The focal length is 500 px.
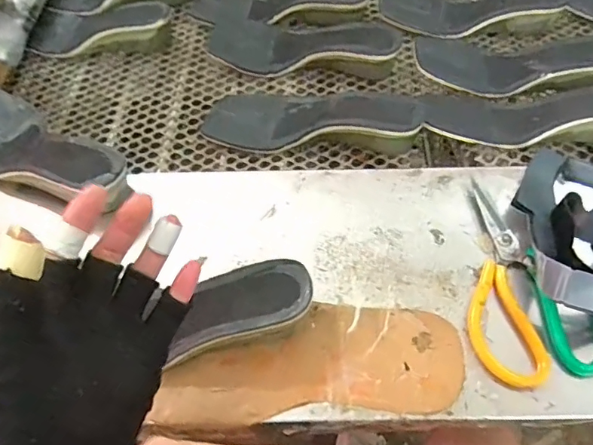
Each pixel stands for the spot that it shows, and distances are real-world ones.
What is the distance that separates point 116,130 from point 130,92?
0.06 m

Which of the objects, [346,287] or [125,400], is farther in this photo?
[346,287]

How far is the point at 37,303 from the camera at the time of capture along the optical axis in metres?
0.24

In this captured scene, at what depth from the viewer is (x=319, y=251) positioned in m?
0.44

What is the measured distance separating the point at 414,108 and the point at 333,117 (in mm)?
90

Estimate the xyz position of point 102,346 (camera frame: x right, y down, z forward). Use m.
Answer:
(-0.100, 0.064, 0.270)

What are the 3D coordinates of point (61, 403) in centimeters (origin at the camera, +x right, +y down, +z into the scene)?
(-10.8, 8.4, 24.2)

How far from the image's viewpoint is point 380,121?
505 mm

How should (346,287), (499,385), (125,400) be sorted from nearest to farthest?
(125,400), (499,385), (346,287)

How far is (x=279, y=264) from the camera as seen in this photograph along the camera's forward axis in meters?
0.39

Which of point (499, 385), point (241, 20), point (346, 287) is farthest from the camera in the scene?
point (241, 20)

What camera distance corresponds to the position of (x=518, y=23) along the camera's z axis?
59.6 cm

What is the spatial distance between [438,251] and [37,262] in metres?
0.30

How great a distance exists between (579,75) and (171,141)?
457 mm

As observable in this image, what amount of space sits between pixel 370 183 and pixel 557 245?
0.18 metres

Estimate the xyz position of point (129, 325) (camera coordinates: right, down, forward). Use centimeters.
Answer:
(-9.5, 5.9, 29.9)

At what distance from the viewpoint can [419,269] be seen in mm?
419

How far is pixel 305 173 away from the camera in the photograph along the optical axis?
1.627 ft

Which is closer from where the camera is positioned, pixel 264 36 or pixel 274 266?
pixel 274 266

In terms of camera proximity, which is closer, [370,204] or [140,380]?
[140,380]

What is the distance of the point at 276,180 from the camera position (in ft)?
1.61

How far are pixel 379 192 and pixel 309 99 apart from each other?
0.17 m

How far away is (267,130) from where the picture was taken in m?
0.55
